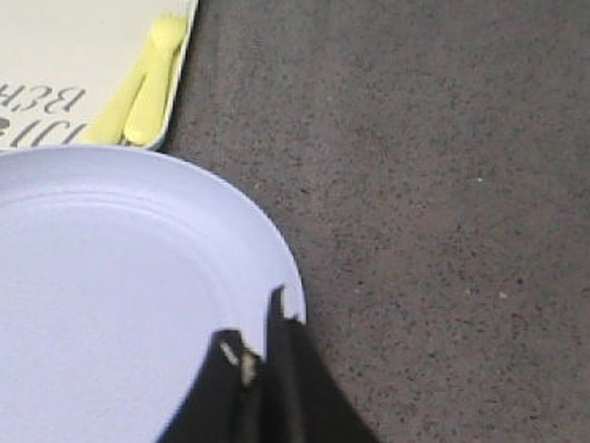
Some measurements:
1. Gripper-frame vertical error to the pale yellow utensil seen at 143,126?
down 7.2 cm
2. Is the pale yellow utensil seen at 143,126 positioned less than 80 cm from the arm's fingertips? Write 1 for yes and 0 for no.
1
